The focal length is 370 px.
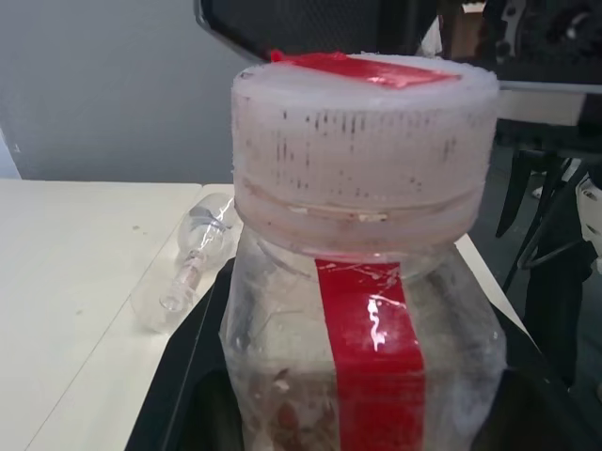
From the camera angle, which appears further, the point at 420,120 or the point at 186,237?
the point at 186,237

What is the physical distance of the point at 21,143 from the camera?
68.8cm

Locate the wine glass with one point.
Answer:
(193, 254)

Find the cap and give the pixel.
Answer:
(366, 160)

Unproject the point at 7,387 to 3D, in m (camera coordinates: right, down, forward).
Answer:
(-0.233, 0.128, 0.290)

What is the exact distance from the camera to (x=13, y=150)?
0.691 m

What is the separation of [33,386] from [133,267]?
0.154 m

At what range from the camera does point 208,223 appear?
1.310 ft

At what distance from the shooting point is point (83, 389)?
28.7 cm

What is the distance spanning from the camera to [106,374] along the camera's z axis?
0.978 feet

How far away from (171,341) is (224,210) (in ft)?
1.208

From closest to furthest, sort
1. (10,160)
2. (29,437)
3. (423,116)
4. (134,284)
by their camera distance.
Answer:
(423,116) → (29,437) → (134,284) → (10,160)

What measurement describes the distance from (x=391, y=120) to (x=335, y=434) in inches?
2.04

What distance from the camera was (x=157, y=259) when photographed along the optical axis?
431 millimetres

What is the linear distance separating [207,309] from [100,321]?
1.102 feet

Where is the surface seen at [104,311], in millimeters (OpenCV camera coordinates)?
(-192, 83, 359)

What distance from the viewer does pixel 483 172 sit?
0.063m

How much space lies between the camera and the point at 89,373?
0.983ft

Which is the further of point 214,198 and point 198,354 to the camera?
point 214,198
